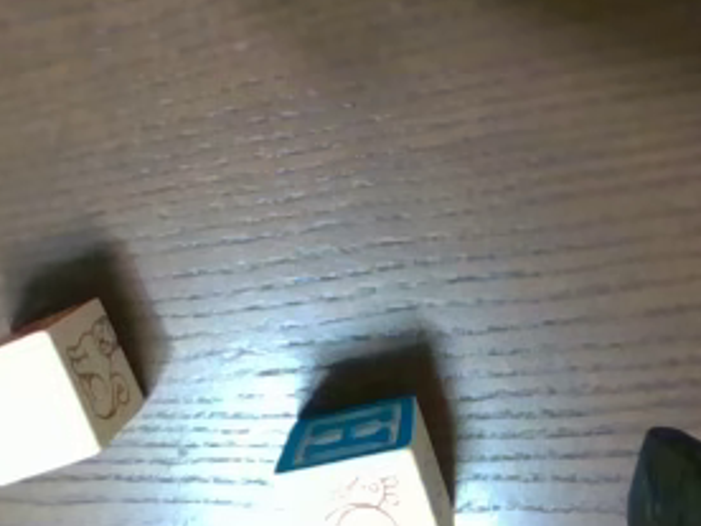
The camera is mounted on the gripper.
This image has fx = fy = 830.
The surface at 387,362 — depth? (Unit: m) The surface at 387,362 sits about 0.198 m away.
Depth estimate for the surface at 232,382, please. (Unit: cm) About 20.4 cm.
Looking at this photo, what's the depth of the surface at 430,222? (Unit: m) Looks like 0.190 m.
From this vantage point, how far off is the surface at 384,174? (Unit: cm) The surface at 384,174 sits about 18.9 cm away.
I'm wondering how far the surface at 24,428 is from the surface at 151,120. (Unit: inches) Looks like 3.0 in.
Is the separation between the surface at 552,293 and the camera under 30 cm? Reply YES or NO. YES.
